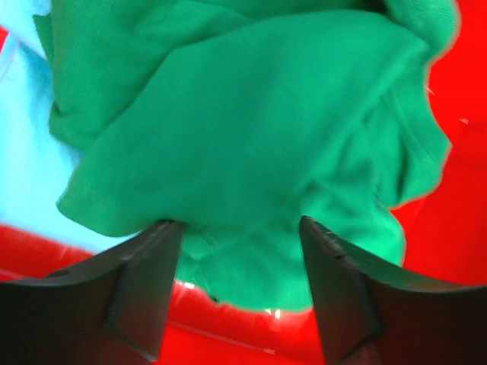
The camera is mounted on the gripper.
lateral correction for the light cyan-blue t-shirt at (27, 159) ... left
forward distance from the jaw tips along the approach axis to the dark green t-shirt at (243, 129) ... 0.015 metres
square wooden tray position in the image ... not visible
